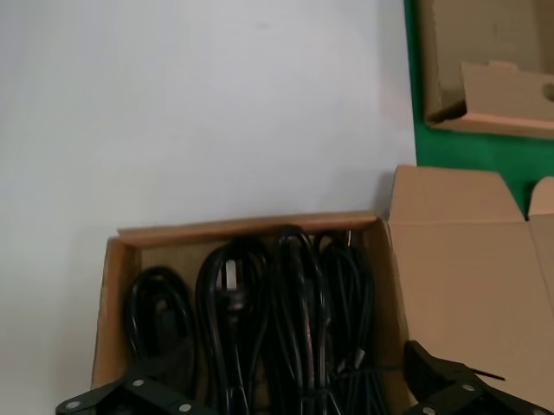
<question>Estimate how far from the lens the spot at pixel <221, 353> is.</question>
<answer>0.230 m.</answer>
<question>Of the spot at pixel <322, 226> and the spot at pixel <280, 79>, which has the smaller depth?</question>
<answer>The spot at pixel <322, 226>.</answer>
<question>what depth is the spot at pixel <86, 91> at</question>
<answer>0.288 m.</answer>
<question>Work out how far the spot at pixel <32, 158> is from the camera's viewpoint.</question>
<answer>0.271 m.</answer>
